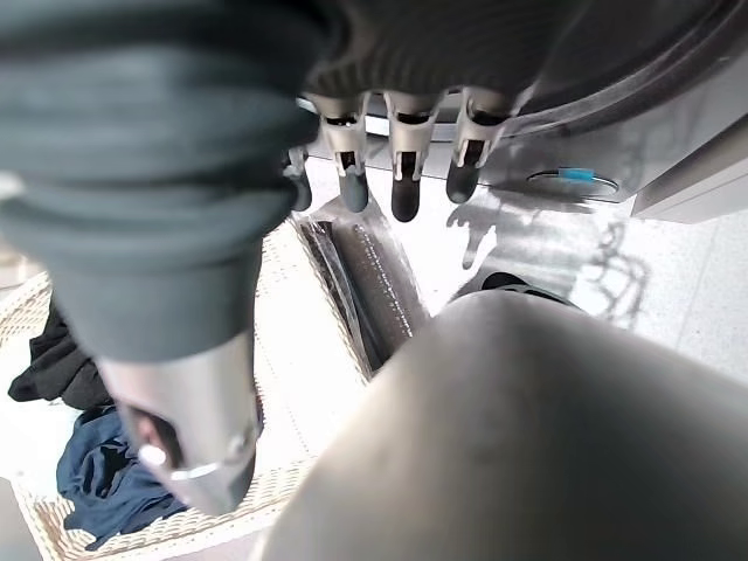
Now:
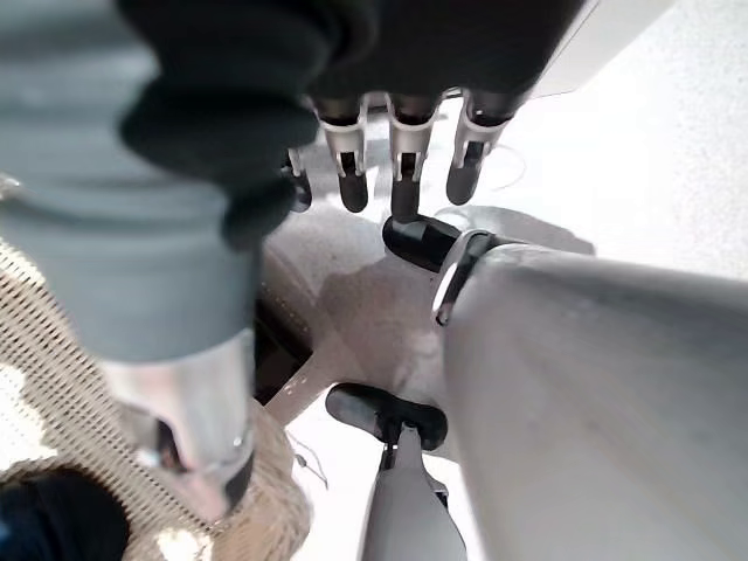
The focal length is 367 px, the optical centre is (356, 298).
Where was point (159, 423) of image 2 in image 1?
on the gripper
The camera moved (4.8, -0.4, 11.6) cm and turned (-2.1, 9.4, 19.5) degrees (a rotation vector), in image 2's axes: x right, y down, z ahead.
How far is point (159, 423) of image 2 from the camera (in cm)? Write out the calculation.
In image 1: it moves with the camera, so can't triangulate
Depth by eye ≈ 6.2 cm
